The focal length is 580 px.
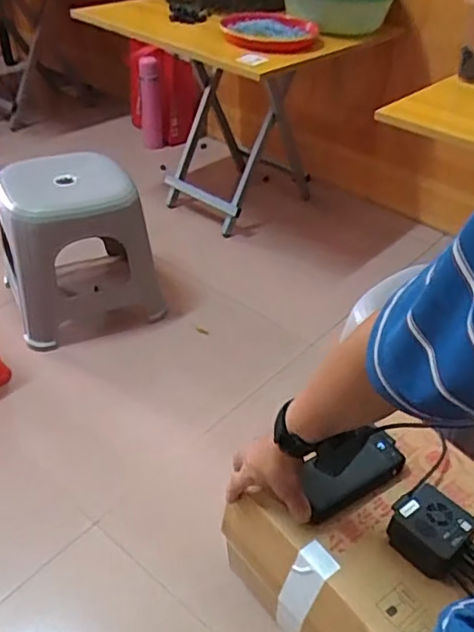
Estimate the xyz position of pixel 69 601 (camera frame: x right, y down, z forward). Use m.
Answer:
(-0.234, 0.399, 0.799)

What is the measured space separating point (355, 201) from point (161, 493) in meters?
0.95

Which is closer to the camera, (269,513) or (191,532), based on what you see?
(269,513)

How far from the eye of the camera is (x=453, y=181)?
4.807 feet

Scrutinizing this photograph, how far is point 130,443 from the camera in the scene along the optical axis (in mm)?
1024

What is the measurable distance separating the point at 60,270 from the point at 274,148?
1.999 feet

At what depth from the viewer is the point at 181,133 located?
184.2 centimetres

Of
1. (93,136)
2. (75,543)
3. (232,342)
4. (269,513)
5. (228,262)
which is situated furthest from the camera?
(93,136)

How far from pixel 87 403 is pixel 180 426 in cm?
17.2

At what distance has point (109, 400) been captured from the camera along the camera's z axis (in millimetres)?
1076

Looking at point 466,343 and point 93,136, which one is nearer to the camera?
point 466,343

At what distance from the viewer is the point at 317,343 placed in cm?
122.8

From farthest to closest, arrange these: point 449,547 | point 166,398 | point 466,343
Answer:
point 166,398, point 449,547, point 466,343

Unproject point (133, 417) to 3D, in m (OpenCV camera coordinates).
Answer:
(-0.188, 0.187, 1.060)

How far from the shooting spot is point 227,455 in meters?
1.02

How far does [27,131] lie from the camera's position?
5.800 ft

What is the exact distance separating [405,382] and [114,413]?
2.654ft

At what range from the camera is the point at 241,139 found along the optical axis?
1.78 m

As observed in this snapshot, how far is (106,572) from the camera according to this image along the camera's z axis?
844mm

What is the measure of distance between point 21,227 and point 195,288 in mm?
404

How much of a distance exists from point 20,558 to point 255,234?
93.6 cm

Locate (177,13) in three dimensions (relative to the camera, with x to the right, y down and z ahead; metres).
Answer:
(-0.124, -0.638, 1.277)

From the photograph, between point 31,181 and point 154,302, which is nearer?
point 31,181
